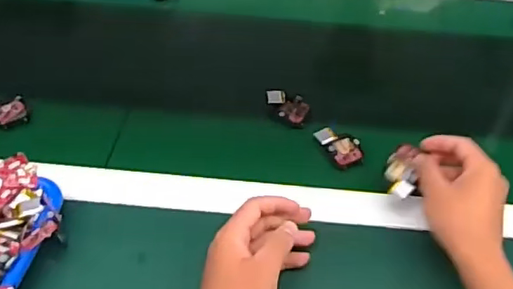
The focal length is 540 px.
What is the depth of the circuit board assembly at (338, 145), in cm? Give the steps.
Opposite edges: (325, 127), (354, 166)
Physical size ≈ 5.6 cm
Size in pixels = √((354 - 325)² + (166 - 127)²) = 49 px
Depth = focal length × physical size / size in pixels = 540 × 5.6 / 49 = 61.7 cm
